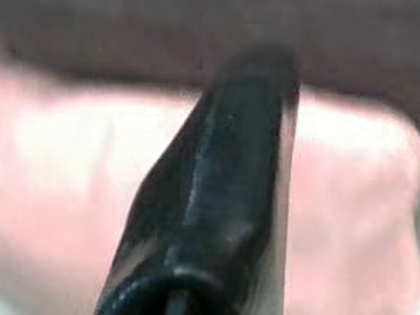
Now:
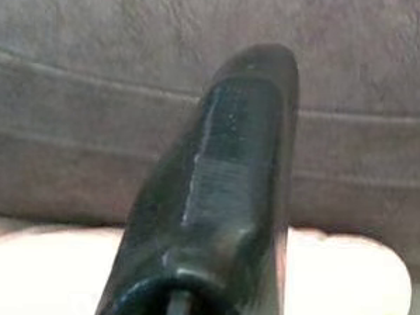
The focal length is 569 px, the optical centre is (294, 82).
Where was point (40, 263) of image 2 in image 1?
[97, 114]
